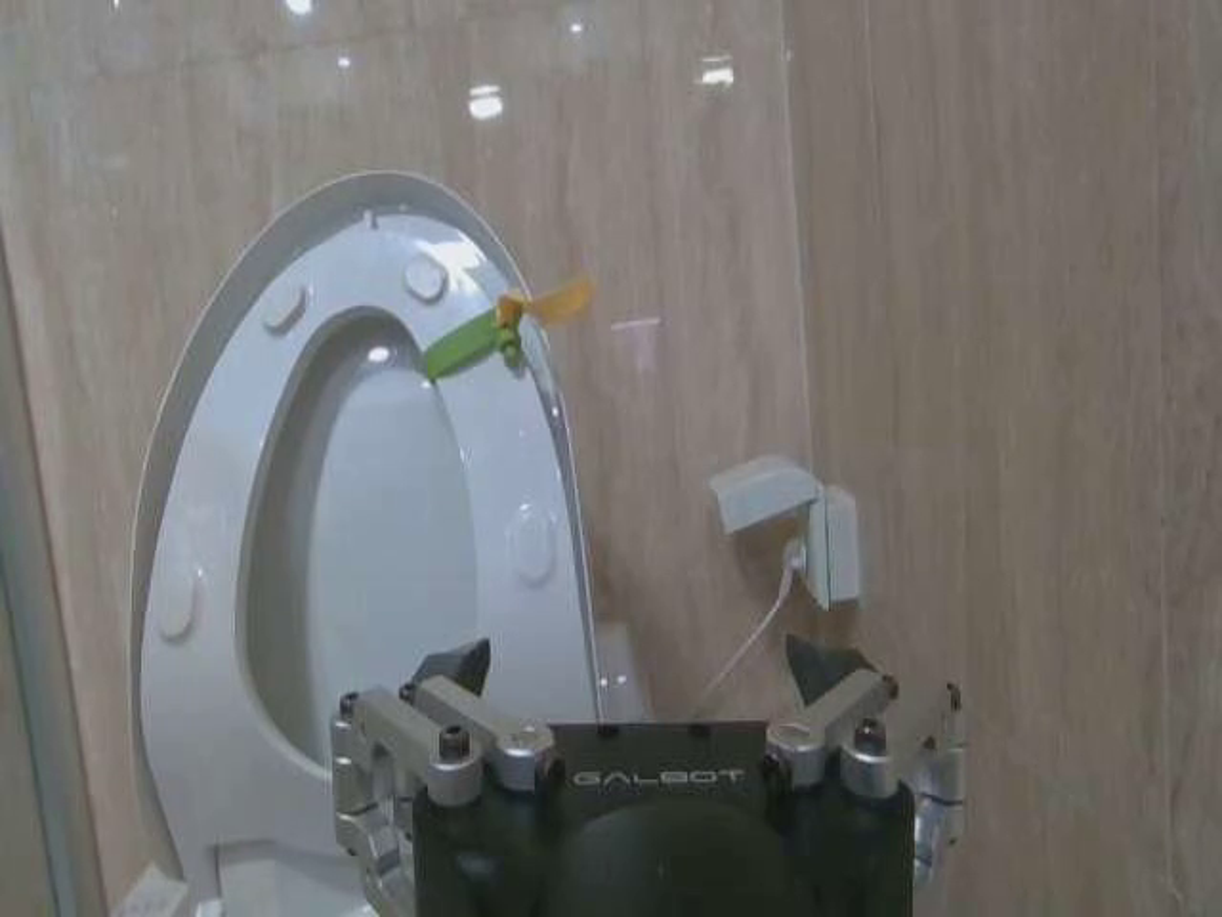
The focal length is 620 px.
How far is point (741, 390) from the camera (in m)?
0.861
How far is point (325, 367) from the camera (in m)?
0.569
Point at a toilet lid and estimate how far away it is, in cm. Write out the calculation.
Position in the image: (350, 514)
Opposite edges: (134, 543), (574, 490)
Size in pixels = √((574 - 134)² + (543 - 490)²) = 443 px
Physical size ≈ 38.0 cm
Depth = focal length × physical size / size in pixels = 620 × 38.0 / 443 = 53.2 cm
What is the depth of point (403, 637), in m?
0.565
